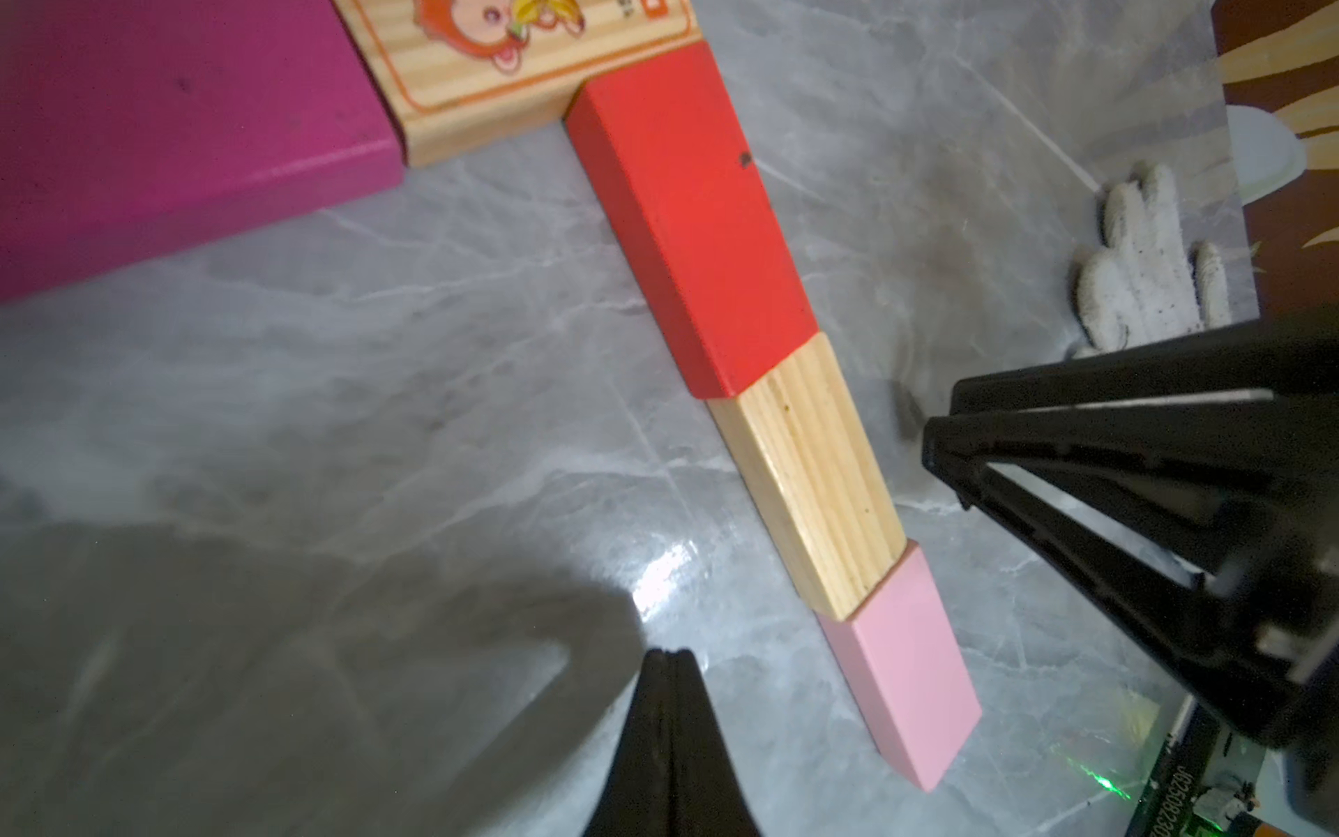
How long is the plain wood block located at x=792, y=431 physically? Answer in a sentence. The physical length of the plain wood block located at x=792, y=431 comes to roughly 0.059 m.
